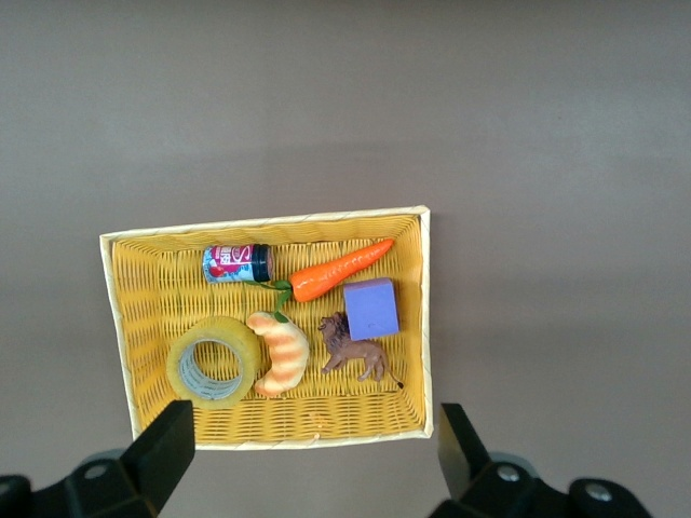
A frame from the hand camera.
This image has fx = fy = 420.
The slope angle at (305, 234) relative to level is 65 deg.
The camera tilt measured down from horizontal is 82 deg.
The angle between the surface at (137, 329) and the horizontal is 69 deg.
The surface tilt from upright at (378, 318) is 88 deg.
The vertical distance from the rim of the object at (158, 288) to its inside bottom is 6.3 cm.
